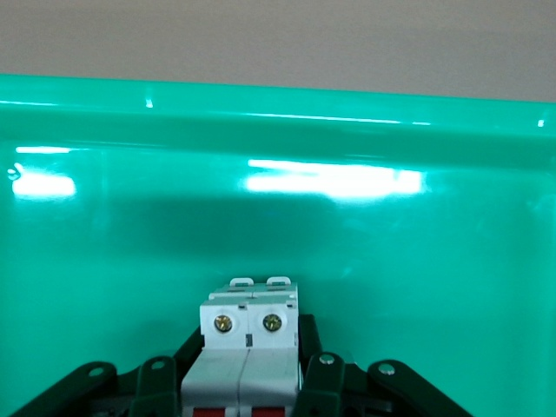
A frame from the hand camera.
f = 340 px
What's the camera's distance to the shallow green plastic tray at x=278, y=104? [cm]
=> around 13.3 cm
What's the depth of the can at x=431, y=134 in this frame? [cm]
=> no can in view
